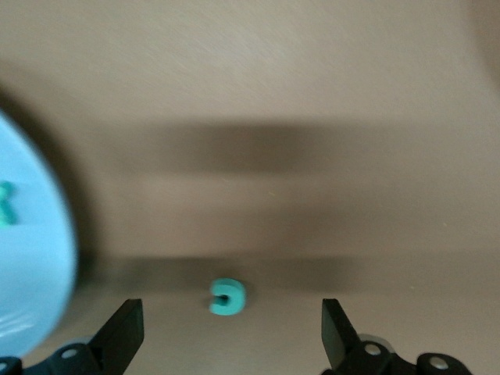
The blue plate at (37, 232) lies ahead of the gripper tips, along the gripper axis, by 1.7 cm.
The horizontal offset in the image from the tool tip to the blue plate at (37, 232) is 11.8 cm to the left.
